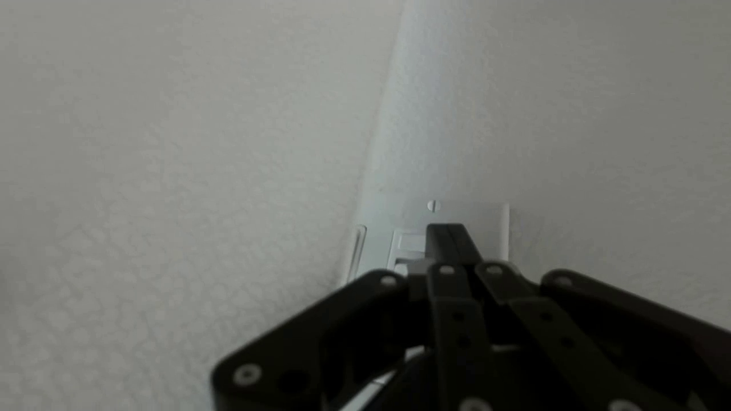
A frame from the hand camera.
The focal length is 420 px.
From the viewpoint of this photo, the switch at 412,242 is 18.9cm away.
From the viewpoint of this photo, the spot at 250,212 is 22.6cm away.
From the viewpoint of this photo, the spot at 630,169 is 19.6cm away.
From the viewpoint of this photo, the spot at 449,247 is 14.4cm away.
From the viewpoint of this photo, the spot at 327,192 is 22.3cm away.
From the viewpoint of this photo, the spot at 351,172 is 22.3cm away.
